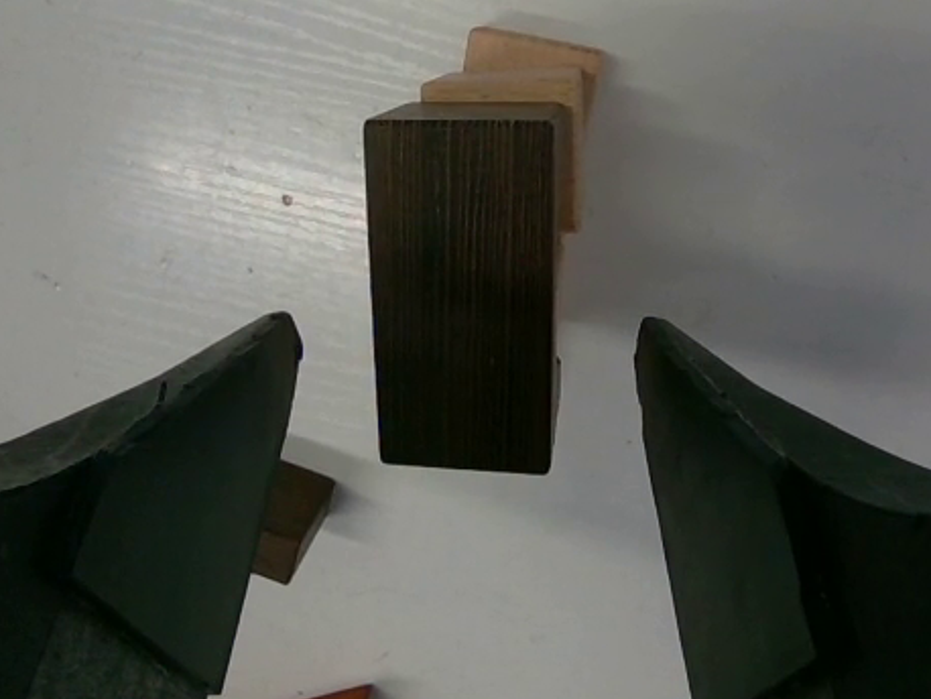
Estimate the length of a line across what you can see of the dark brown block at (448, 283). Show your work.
Physical size ≈ 2.9 cm
Opposite edges: (371, 279), (553, 289)
Size in the image = √((553 − 371)² + (289 − 279)²) = 182 px
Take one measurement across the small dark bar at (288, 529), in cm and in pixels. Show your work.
Physical size ≈ 3.1 cm
Opposite edges: (270, 577), (311, 469)
Size in the image = √((311 − 270)² + (577 − 469)²) = 116 px
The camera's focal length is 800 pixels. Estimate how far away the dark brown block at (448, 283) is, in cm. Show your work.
Depth = focal length × physical size / size in the image = 800 × 2.9 / 182 = 12.7 cm
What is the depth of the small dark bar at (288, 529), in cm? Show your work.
Depth = focal length × physical size / size in the image = 800 × 3.1 / 116 = 21.4 cm
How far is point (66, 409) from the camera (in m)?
0.23
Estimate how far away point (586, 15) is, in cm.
18.4
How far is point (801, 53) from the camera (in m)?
0.18
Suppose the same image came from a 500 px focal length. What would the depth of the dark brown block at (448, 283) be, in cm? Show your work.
Depth = focal length × physical size / size in the image = 500 × 2.9 / 182 = 8.0 cm
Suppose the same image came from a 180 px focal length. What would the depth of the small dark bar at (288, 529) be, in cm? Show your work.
Depth = focal length × physical size / size in the image = 180 × 3.1 / 116 = 4.8 cm
